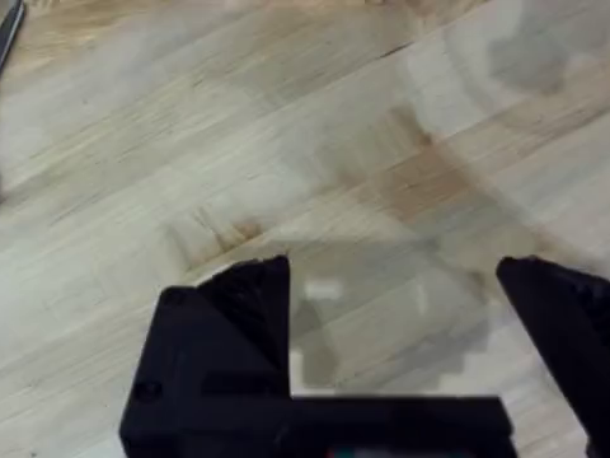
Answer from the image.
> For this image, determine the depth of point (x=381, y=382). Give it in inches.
It's about 14.8 inches away.
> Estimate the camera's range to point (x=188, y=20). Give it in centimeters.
Close to 41.8 centimeters.
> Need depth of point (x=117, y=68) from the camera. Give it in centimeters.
It's roughly 41.2 centimeters from the lens.
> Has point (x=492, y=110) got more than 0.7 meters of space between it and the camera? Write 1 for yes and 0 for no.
0
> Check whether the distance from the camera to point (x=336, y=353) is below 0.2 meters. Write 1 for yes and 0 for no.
0
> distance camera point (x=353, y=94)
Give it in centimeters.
Roughly 40.8 centimeters.
